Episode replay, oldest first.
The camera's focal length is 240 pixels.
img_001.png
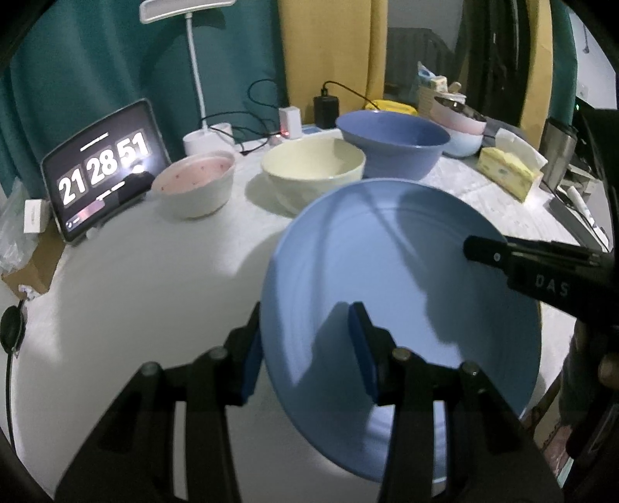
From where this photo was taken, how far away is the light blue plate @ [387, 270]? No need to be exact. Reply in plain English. It's roughly 15 centimeters from the lens.
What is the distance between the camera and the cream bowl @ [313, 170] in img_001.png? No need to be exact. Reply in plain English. The depth is 31 centimeters.
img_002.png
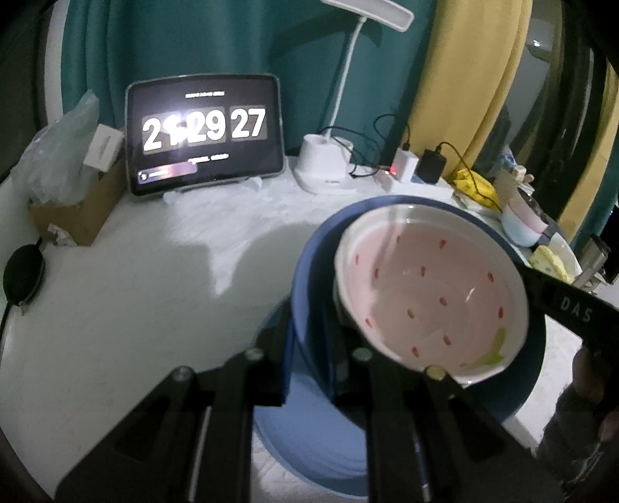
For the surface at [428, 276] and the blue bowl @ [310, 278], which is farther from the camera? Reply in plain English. The farther one is the surface at [428, 276].
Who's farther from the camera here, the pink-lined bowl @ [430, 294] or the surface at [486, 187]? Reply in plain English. The surface at [486, 187].
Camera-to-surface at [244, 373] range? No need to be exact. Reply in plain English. Its depth is about 7 centimeters.
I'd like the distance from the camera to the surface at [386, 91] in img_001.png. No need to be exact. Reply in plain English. It's roughly 71 centimeters from the lens.
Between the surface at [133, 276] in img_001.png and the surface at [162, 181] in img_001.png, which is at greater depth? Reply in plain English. The surface at [162, 181] in img_001.png, by depth.
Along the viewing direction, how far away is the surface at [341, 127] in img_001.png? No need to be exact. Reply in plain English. Its depth is about 29 centimeters.
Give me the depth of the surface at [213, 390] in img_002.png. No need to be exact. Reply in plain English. Around 7 centimeters.
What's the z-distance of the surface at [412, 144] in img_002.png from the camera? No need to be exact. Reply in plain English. It's 44 centimeters away.
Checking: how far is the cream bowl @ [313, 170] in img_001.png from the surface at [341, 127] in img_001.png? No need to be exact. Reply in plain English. Around 7 centimeters, point to point.
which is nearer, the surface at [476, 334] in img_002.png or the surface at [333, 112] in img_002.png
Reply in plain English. The surface at [476, 334] in img_002.png is the nearer one.
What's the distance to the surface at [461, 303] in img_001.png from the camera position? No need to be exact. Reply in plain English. That's 14 centimeters.
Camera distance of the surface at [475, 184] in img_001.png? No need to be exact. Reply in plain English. I'd estimate 32 centimeters.
